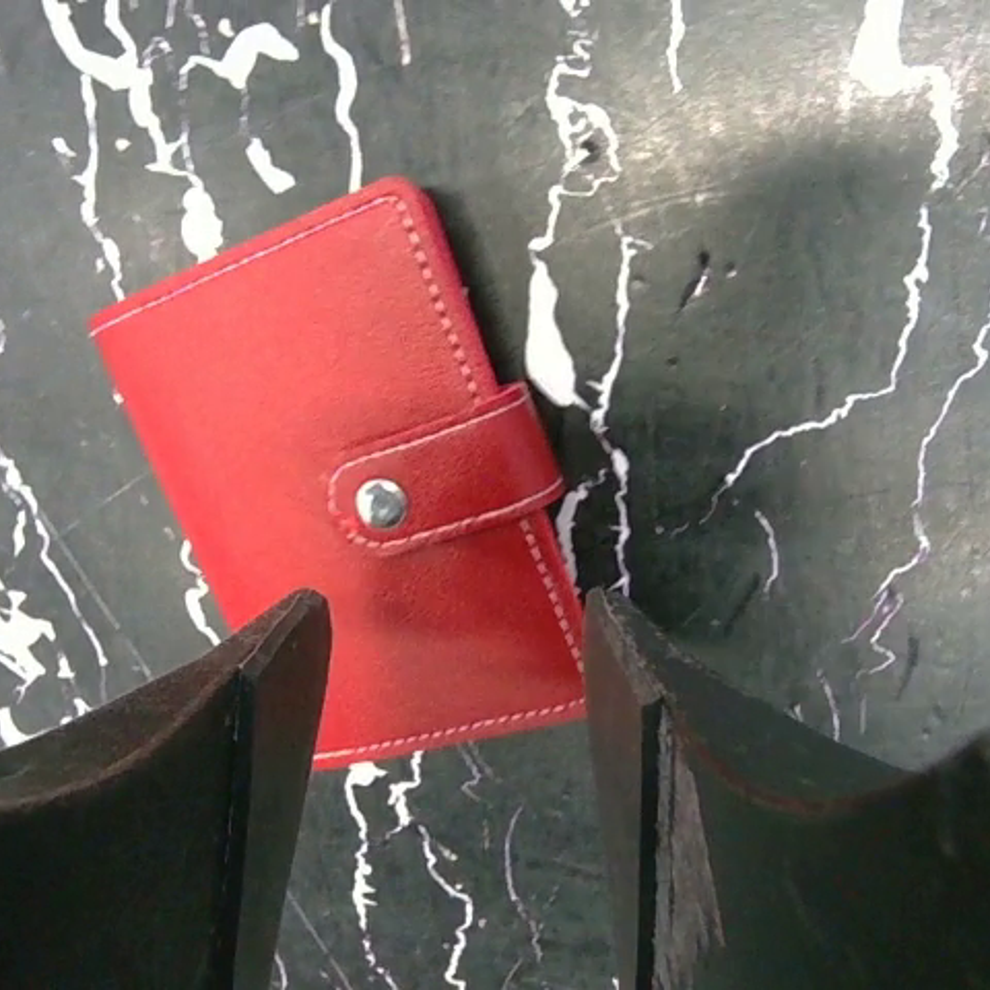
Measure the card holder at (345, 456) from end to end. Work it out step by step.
Actual size ≈ 10.4 cm
Endpoints: (252, 241), (486, 737)
Apparent size = √((486 - 252)² + (737 - 241)²) = 548 px
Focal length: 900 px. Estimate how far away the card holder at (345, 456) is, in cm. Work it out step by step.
Depth = focal length × actual size / apparent size = 900 × 10.4 / 548 = 17.1 cm
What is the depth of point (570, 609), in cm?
16.7
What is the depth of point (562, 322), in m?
0.17
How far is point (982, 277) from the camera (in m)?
0.14
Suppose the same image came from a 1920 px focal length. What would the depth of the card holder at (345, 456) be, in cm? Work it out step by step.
Depth = focal length × actual size / apparent size = 1920 × 10.4 / 548 = 36.4 cm
